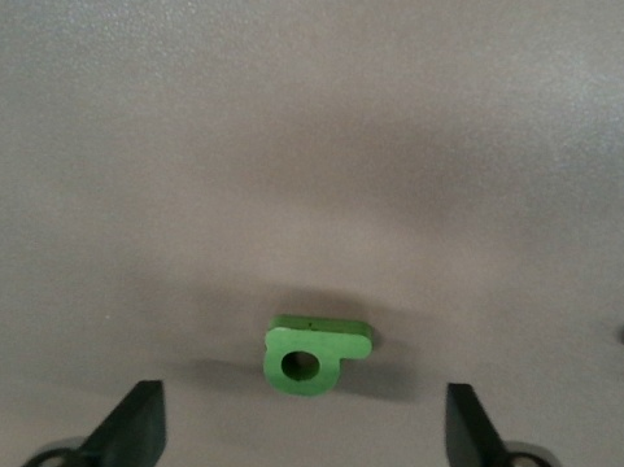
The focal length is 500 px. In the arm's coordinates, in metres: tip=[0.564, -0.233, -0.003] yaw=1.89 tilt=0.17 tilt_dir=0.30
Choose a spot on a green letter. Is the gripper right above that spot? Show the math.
Green letter: at (313, 356)
Spot straight below the gripper: (305, 407)
Offset right in the picture ≈ 0.003 m
Offset up in the picture ≈ 0.020 m
Picture right, in the arm's axes = (cos(yaw), sin(yaw)) = (cos(1.89), sin(1.89)) = (-0.314, 0.949)
Picture up, in the arm's axes = (-sin(yaw), cos(yaw)) = (-0.949, -0.314)
Move = offset right × picture right + offset up × picture up = 0.003 × (-0.314, 0.949) + 0.020 × (-0.949, -0.314) = (-0.020, -0.003) m
Target = tip + move = (0.564, -0.233) + (-0.020, -0.003) = (0.544, -0.236) m
Distance to move = √((-0.020)² + (-0.003)²) = 0.02022 m
Lined up (within 0.02 m)? 0.02022 ≥ 0.02, so no
